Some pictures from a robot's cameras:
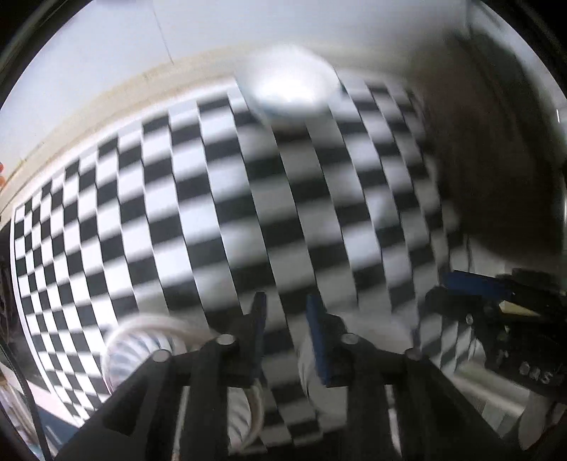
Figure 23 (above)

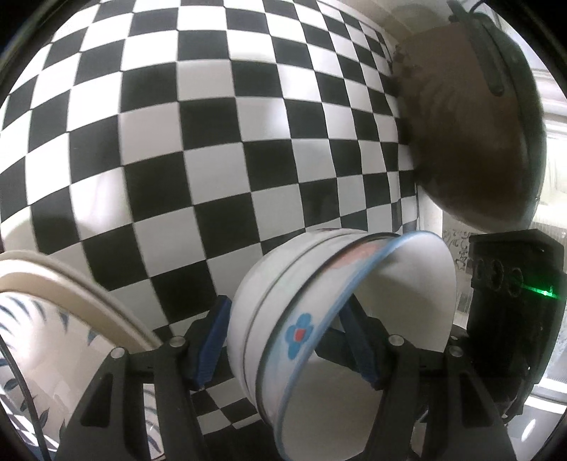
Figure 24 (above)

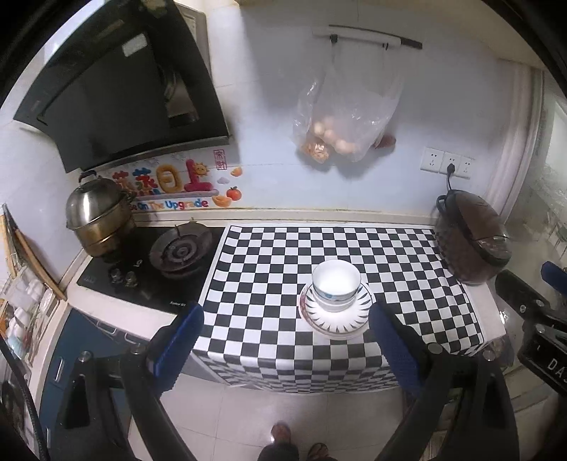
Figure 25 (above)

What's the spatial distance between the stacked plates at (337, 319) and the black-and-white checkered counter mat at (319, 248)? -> Straight line: 0.278 meters.
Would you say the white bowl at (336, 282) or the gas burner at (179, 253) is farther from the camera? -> The more distant is the gas burner.
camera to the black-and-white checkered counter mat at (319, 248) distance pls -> 0.718 meters from the camera.
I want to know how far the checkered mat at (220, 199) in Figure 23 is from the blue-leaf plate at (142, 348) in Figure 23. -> ~0.190 meters
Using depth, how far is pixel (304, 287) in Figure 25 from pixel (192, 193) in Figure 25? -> The distance is about 0.583 meters.
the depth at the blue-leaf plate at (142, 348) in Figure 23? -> 0.174 meters from the camera.
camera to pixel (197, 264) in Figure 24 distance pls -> I'd say 0.134 meters.
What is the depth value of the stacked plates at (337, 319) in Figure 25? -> 0.496 meters or so.
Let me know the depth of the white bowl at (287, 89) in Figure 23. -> The camera is 0.183 meters from the white bowl at (287, 89) in Figure 23.
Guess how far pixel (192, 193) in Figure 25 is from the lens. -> It's roughly 0.804 meters from the lens.
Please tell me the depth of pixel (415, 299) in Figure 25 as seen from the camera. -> Around 0.538 meters.
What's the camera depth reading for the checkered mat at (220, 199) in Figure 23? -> Its depth is about 0.230 meters.
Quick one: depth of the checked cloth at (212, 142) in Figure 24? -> The checked cloth at (212, 142) in Figure 24 sits about 0.125 meters away.
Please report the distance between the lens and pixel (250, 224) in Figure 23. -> About 0.232 meters.
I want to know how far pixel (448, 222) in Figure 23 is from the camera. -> That's 0.266 meters.
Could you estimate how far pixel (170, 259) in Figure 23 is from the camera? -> The depth is 0.218 meters.
